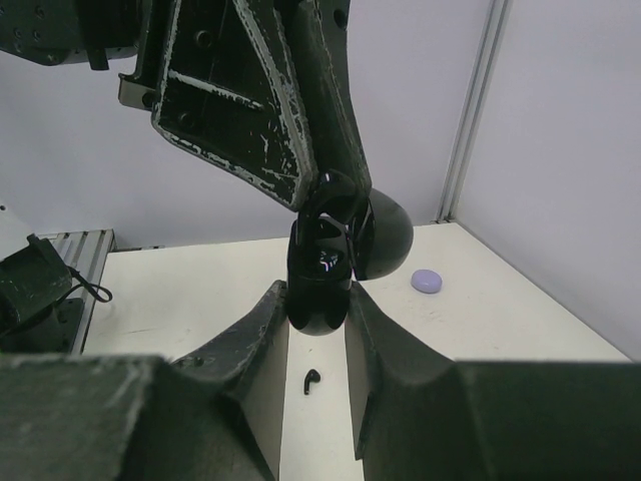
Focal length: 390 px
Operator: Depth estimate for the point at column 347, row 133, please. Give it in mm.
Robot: 125mm
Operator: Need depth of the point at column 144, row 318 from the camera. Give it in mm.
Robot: 528mm
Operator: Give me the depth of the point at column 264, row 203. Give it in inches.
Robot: 31.3in
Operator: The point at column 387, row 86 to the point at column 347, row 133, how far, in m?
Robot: 0.681m
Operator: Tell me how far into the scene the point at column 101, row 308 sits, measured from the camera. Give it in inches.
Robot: 21.2in
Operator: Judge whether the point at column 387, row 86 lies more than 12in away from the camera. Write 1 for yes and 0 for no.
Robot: 1
